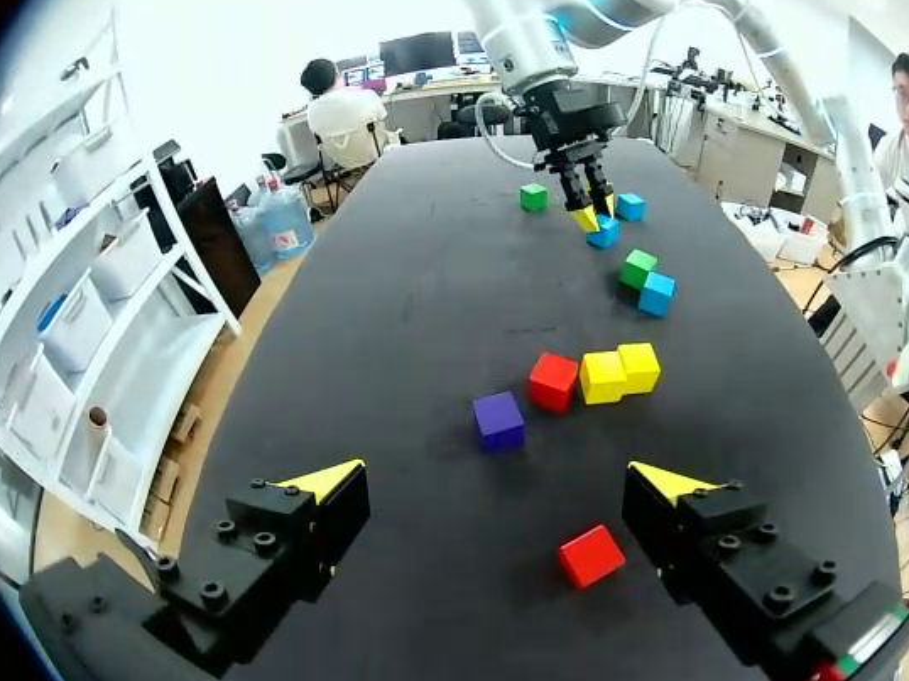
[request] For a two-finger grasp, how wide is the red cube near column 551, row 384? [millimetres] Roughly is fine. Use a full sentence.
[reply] Side to side, the width of the red cube near column 551, row 384 is about 33 mm.
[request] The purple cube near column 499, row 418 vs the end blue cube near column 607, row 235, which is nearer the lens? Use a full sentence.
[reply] Between the purple cube near column 499, row 418 and the end blue cube near column 607, row 235, the one closer to the camera is the purple cube.
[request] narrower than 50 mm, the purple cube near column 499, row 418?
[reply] Yep
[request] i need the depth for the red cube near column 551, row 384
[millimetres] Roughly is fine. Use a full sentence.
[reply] The depth of the red cube near column 551, row 384 is 263 mm.
